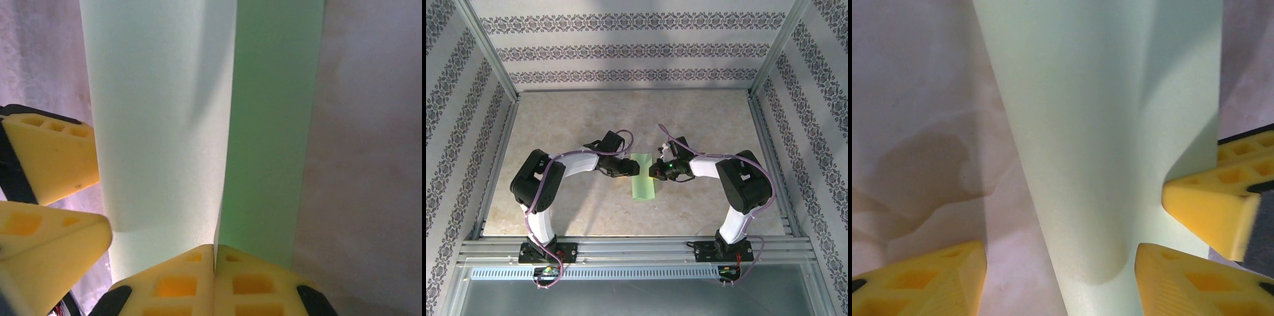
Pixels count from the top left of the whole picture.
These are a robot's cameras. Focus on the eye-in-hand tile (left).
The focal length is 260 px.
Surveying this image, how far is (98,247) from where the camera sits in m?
0.100

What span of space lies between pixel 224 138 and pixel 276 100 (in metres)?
0.023

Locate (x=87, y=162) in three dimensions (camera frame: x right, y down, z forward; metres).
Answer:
(-0.072, 0.001, 0.151)

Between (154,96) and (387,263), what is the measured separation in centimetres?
9.5

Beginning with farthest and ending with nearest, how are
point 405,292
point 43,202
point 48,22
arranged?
point 48,22, point 43,202, point 405,292

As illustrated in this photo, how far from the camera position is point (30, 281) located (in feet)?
0.262

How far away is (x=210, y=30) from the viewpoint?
84 millimetres

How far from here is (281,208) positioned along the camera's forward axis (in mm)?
81

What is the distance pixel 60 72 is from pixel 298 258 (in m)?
0.225

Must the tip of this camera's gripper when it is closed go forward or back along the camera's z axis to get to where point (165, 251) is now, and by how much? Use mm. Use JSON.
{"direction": "forward", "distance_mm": 30}

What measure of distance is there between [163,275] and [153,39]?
3.32 inches

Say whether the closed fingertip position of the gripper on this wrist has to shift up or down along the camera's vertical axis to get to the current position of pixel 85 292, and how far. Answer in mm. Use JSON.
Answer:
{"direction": "down", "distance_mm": 119}

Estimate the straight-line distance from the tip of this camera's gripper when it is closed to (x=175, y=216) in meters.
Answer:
0.029

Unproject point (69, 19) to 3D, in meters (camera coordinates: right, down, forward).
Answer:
(-0.097, -0.097, 0.176)

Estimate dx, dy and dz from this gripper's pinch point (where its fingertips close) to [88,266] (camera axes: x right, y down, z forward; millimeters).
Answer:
(-48, 5, 5)

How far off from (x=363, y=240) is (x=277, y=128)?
3.7 centimetres

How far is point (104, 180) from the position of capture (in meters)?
0.135

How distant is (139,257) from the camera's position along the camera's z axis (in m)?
0.135

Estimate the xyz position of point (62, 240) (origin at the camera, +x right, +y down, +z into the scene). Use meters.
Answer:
(-0.050, 0.027, 0.086)

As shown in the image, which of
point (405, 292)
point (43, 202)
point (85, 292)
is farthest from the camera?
point (85, 292)

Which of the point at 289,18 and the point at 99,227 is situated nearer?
the point at 289,18

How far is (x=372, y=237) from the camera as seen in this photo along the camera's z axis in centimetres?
6.5

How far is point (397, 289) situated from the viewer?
0.206 ft

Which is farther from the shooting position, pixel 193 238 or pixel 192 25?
pixel 193 238

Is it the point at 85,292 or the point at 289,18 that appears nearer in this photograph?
the point at 289,18

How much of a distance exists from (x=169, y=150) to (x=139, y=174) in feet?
0.075

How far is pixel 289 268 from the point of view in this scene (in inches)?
3.34
